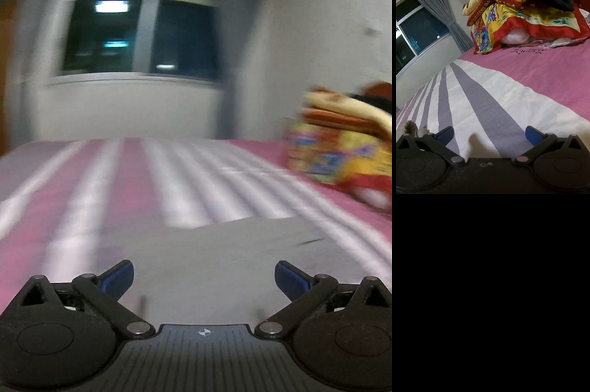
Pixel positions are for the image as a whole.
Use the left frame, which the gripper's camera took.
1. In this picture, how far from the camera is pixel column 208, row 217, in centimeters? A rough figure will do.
It's 44 centimeters away.
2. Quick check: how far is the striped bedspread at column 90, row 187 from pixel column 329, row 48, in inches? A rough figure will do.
My estimate is 66 inches.
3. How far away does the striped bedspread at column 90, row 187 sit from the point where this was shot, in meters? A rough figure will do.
Roughly 0.53 meters from the viewpoint.
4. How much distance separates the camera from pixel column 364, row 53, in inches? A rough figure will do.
The camera is 34 inches from pixel column 364, row 53.
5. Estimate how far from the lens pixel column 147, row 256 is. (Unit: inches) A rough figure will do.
Roughly 12 inches from the viewpoint.
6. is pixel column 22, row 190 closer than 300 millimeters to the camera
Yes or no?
no
